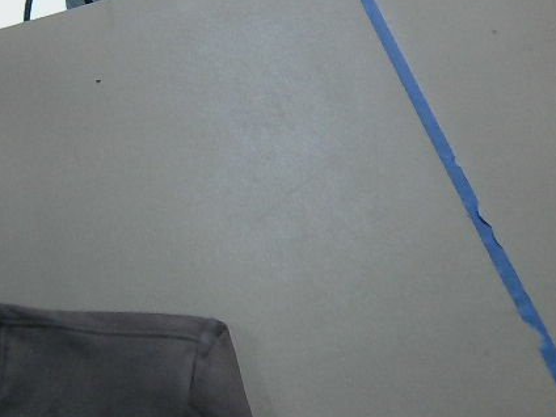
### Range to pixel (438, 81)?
44.6 centimeters

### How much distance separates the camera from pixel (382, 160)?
41.8 centimeters

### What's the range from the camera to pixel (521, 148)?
42.1 centimeters

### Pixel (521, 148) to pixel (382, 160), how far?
9.2 centimeters

